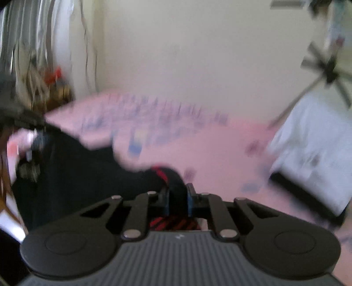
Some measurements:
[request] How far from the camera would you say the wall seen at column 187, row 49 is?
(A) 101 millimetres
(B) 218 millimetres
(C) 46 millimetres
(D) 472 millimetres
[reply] (D)
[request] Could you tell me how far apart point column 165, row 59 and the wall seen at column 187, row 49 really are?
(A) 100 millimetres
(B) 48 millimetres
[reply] (A)
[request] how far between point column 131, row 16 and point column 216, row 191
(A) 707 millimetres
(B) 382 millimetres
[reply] (A)
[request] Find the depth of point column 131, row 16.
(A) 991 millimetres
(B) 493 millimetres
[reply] (B)
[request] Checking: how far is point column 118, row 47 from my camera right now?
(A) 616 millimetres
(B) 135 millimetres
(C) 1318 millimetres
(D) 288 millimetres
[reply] (A)
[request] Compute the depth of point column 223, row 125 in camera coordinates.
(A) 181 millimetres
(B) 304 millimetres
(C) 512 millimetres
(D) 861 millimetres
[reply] (C)
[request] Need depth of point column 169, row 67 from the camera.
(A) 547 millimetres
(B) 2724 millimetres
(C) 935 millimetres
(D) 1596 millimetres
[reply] (A)
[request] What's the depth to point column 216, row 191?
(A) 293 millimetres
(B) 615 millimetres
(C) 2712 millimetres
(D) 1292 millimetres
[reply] (A)
